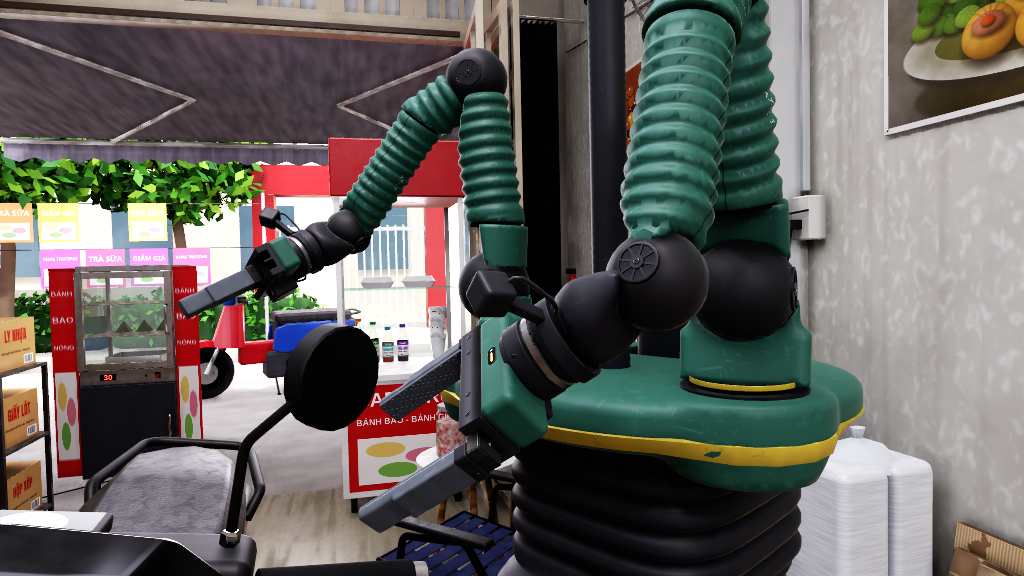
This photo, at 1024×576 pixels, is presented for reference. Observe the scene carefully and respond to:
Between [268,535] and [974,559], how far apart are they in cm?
266.4

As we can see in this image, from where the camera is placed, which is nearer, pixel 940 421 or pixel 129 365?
pixel 940 421

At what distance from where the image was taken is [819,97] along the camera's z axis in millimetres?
1883

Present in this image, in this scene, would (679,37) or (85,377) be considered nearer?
(679,37)

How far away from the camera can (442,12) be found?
3.542 metres

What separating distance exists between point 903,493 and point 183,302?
1539 millimetres

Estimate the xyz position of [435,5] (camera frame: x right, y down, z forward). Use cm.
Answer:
(-43.1, -159.0, 355.1)

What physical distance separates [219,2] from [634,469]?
3.486 m

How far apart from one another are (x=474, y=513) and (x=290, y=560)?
900 mm

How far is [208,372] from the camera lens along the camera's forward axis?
5.954 metres

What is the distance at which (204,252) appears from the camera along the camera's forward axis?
8576 mm

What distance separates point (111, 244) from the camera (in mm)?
12768

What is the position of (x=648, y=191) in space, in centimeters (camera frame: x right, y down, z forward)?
(9.5, -6.7, 43.8)

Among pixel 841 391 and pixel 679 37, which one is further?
pixel 841 391

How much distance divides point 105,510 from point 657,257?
119.7cm

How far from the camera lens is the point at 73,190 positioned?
859.8 cm

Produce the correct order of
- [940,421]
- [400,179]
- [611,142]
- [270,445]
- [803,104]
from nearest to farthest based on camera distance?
[611,142] → [400,179] → [940,421] → [803,104] → [270,445]

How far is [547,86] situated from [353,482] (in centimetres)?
226.9

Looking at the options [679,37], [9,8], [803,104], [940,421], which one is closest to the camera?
[679,37]

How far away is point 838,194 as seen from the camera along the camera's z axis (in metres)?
1.820

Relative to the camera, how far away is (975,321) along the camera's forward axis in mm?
1426

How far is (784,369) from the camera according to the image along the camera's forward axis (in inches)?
25.47

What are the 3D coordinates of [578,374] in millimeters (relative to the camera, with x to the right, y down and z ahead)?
(47, 61, 447)
